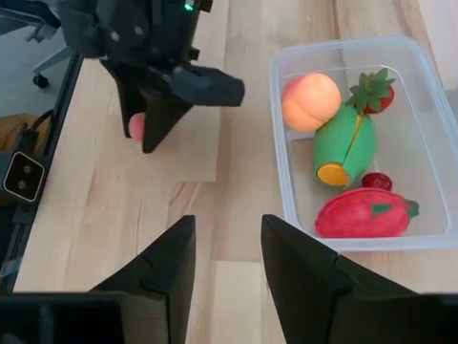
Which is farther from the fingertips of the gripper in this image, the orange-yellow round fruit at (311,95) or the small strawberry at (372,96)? small strawberry
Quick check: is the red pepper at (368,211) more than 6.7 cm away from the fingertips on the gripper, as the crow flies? Yes
